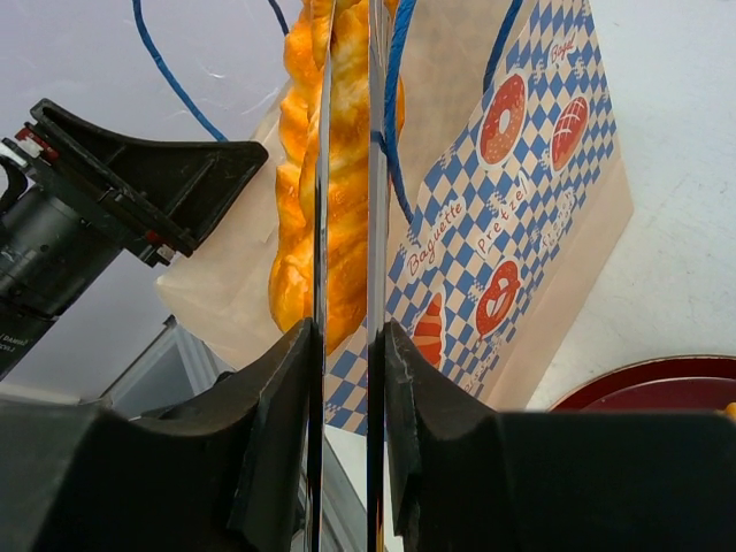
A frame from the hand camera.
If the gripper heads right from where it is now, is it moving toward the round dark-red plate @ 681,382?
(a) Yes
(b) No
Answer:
a
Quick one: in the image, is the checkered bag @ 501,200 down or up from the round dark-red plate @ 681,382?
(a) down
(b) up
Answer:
b
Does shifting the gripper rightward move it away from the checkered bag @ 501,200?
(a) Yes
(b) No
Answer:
b
